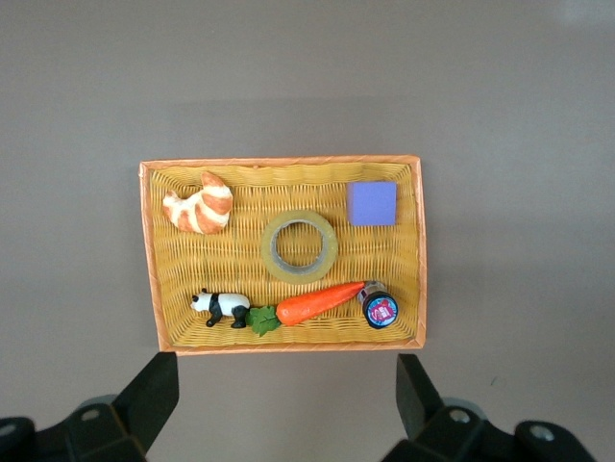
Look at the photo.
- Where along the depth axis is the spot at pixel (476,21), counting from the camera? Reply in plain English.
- I'd estimate 0.564m.
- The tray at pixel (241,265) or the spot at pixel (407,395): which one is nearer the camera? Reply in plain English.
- the spot at pixel (407,395)
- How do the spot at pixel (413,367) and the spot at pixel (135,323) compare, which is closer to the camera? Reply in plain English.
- The spot at pixel (413,367) is closer to the camera.
